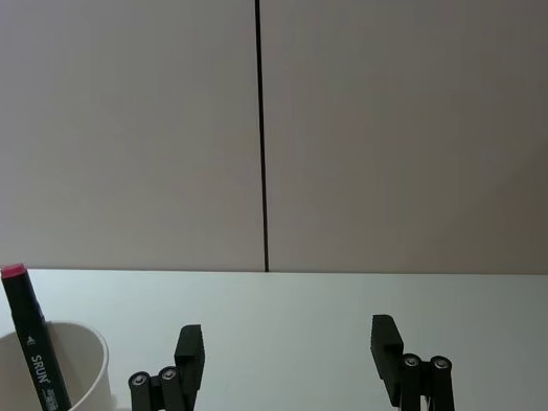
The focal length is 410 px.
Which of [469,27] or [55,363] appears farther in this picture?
[469,27]

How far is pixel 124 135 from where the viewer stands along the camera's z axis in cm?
42.2

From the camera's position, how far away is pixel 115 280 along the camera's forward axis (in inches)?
19.23

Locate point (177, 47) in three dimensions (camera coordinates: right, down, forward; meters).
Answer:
(-0.088, -0.145, 0.379)

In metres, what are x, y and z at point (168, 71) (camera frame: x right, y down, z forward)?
(-0.099, -0.126, 0.390)

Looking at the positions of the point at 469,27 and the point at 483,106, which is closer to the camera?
the point at 469,27

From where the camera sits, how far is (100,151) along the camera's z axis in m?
0.432

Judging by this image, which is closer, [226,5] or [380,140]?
[226,5]

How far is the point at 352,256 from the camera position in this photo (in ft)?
1.579

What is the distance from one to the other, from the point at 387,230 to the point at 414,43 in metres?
0.197

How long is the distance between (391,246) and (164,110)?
0.287 metres

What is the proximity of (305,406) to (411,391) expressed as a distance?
22.4 centimetres

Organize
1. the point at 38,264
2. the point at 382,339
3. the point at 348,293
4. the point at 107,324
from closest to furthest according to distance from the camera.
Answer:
the point at 382,339 → the point at 107,324 → the point at 348,293 → the point at 38,264

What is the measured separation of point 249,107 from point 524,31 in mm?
252

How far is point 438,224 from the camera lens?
452 millimetres

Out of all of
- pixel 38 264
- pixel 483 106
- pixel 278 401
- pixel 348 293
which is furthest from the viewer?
pixel 38 264

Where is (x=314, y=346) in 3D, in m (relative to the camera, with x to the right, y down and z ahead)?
(0.039, 0.138, 0.399)

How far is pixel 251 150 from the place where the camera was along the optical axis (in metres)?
0.424

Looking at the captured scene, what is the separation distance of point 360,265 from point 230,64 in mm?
268

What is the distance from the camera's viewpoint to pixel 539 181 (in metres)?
0.419

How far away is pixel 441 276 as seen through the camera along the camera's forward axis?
0.484 metres

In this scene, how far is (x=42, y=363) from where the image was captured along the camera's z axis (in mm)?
257

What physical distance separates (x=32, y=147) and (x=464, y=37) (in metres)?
0.437
